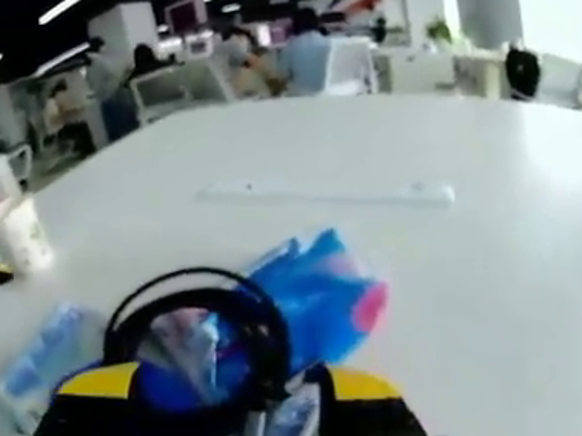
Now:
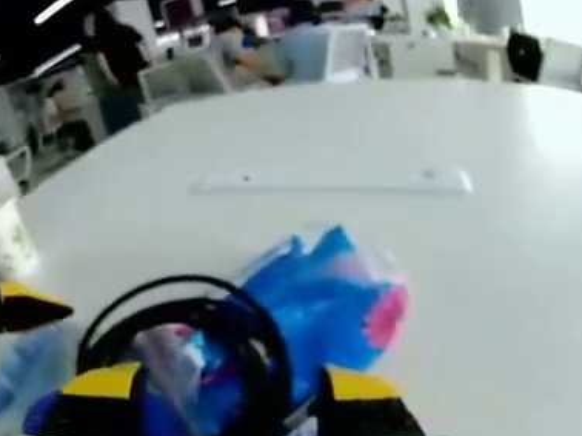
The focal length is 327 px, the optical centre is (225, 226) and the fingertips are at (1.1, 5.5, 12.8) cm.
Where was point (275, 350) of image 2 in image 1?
[277, 331]
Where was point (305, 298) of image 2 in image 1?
[302, 289]
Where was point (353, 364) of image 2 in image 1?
[342, 347]
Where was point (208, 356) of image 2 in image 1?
[220, 335]
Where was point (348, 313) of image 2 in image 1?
[338, 303]
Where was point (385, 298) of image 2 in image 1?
[370, 292]
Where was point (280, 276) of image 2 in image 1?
[280, 271]
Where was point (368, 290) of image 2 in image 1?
[355, 285]
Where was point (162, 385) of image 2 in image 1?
[176, 361]
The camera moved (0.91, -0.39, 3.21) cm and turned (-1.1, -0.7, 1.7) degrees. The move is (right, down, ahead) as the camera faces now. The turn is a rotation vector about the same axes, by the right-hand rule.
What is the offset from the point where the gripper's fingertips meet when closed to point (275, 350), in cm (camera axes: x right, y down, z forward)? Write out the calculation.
Match in image 1: (277, 331)
Lens distortion: too large to triangulate
Estimated depth ≈ 13.8 cm
Right of the camera ≈ 2.2 cm
Down from the camera ≈ 5.6 cm
From the fingertips = (right, down, depth) - fingertips = (2.2, 5.6, 13.8) - (1.1, 5.5, 12.8) = (1.1, 0.1, 1.0) cm
Between the fingers? maybe
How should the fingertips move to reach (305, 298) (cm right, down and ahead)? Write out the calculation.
Match in image 1: (302, 289)
Lens distortion: small
Without the rotation = (302, 289) rotated by (1.1, 0.7, -1.7) degrees = (308, 280)
Disparity in y = 280 - 298 = -18 px
Pixels from centre = 280 - 226 = 54 px
Depth = (focal length * move down - pixels from centre * move ahead) / disparity = (327 * (-0.39) - 54 * 3.21) / (-18) = (-127.53 - 173.34) / (-18) = -300.87 / (-18) = 16.7 cm
Right of the camera ≈ 4.2 cm
Down from the camera ≈ 3.8 cm
From the fingertips = (right, down, depth) - fingertips = (4.2, 3.8, 16.7) - (1.1, 5.5, 12.8) = (3.1, -1.7, 3.9) cm
Between the fingers? no
